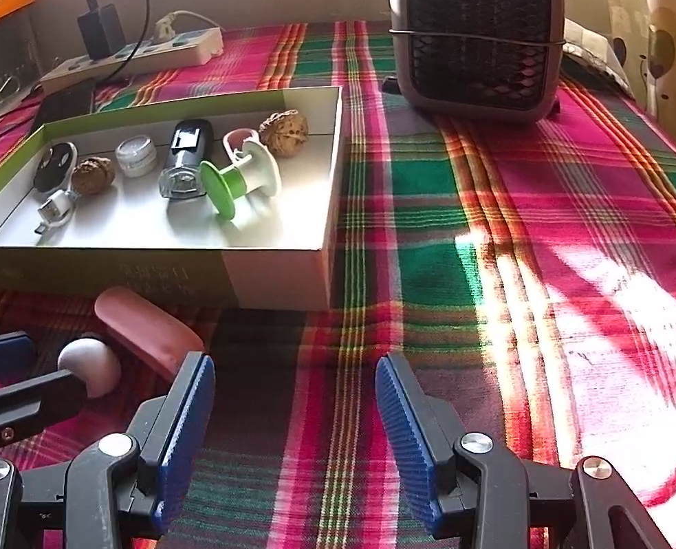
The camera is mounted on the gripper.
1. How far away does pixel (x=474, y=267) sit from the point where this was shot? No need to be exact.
approximately 186 mm
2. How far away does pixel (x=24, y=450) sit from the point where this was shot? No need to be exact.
approximately 129 mm
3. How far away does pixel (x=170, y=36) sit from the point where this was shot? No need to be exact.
approximately 427 mm
